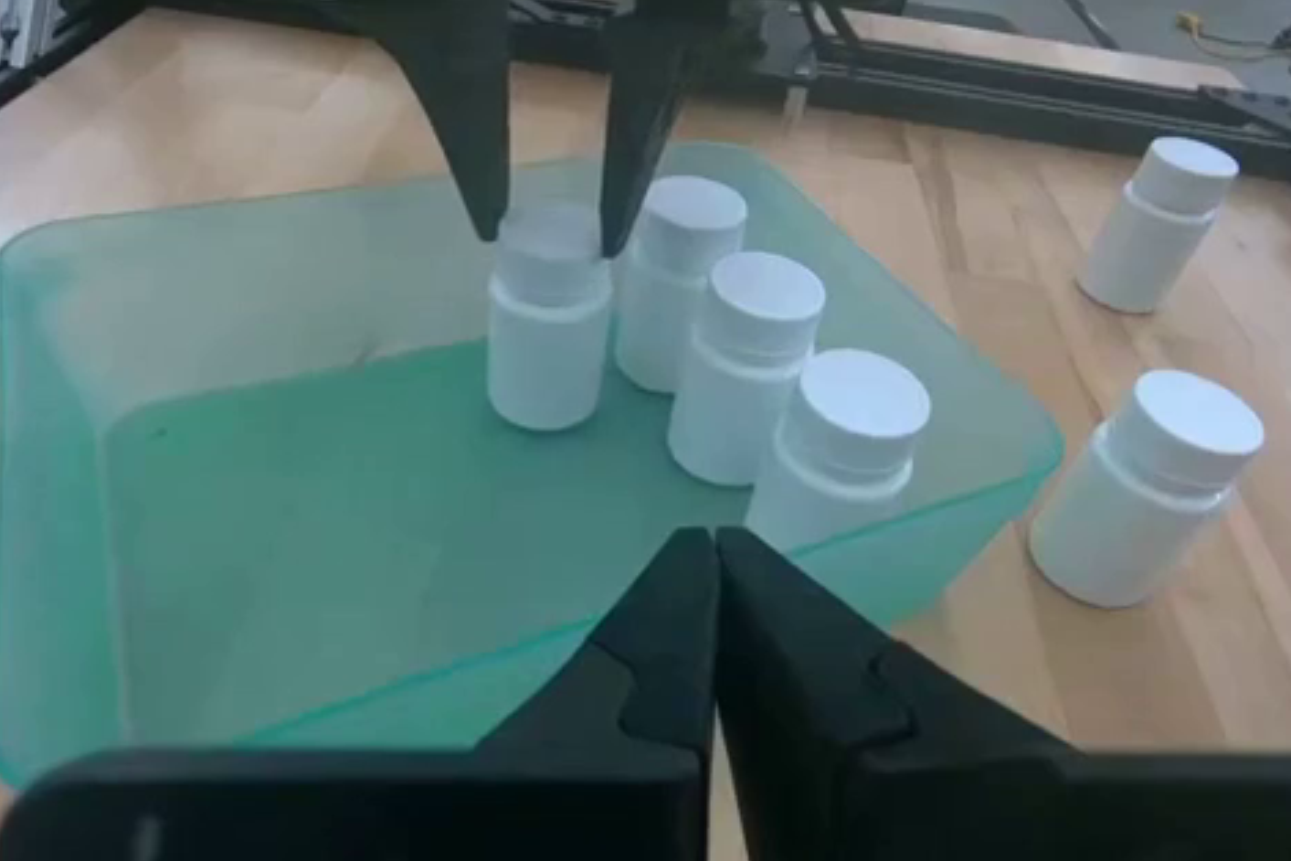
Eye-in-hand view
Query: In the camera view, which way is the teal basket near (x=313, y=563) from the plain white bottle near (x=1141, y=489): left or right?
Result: left
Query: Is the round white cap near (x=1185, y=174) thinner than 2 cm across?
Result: no
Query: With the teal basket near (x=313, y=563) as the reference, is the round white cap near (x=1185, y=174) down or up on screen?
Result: up
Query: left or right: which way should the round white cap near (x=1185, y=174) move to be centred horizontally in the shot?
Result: left
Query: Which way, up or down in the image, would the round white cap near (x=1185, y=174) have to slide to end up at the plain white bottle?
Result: down
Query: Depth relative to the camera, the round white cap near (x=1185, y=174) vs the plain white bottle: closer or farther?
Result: farther
